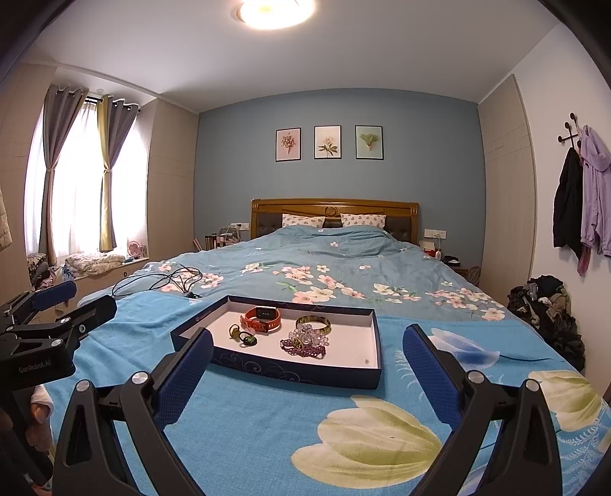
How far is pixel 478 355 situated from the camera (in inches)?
10.65

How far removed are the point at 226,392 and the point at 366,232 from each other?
6.413 feet

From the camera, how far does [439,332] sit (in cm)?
36.9

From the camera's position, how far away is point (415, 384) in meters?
0.246

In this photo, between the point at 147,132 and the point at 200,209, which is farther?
the point at 200,209

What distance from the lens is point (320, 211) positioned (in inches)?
94.59

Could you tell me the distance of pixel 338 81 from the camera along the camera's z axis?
2.001 meters

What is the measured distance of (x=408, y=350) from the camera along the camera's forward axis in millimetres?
101

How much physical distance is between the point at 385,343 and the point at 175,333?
0.333 m

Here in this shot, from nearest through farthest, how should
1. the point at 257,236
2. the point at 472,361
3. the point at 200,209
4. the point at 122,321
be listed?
the point at 472,361, the point at 122,321, the point at 257,236, the point at 200,209

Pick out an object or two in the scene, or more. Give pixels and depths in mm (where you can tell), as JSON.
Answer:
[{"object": "shallow tray", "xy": [298, 372], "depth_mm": 260}, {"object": "orange watch", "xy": [264, 318]}]

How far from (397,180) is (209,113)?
2.640m

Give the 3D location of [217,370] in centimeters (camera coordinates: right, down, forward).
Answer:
(-11.9, 14.3, 27.5)

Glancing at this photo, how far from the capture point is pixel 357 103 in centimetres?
214.6

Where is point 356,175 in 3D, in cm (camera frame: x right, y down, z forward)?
(52.8, -94.4, 232.8)

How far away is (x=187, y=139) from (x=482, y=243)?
12.735 feet

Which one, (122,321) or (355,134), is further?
(355,134)

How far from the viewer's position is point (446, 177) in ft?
6.850
